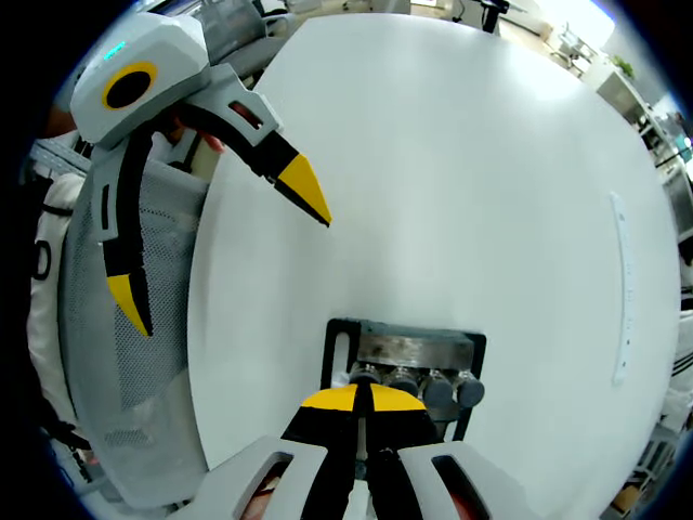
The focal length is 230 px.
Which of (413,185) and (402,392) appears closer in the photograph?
(402,392)

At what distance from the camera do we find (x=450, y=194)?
195mm

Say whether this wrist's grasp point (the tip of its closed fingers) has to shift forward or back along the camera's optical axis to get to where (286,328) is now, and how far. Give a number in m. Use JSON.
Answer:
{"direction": "forward", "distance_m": 0.068}

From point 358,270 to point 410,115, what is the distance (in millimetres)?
186

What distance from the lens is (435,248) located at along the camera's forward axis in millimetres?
191

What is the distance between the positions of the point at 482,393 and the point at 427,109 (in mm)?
283

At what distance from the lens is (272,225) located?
205 mm

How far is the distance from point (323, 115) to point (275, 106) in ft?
0.25

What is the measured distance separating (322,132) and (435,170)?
0.416ft

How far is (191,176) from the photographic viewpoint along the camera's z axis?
201 millimetres

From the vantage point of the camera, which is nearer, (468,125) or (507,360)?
(507,360)

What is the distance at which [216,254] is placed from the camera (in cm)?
20.7

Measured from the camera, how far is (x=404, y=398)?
0.09 m

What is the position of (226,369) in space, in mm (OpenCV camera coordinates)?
(-134, 96, 194)

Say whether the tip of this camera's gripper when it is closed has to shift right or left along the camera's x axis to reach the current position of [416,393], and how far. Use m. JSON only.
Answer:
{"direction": "right", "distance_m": 0.030}

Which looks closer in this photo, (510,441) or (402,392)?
(402,392)

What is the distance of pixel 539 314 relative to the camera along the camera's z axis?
177 millimetres

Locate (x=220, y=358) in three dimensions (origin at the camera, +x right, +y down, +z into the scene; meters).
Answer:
(-0.142, 0.084, 0.196)

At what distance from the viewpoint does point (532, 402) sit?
0.546 ft

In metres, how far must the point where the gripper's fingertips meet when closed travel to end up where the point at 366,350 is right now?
0.02

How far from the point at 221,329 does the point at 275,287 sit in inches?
3.03

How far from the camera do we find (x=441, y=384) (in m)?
0.12

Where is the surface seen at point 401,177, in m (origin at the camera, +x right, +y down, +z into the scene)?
(0.041, -0.094, 0.200)

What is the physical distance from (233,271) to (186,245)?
9.1 centimetres

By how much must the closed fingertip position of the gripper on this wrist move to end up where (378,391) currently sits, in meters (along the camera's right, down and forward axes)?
(0.006, -0.006, -0.024)
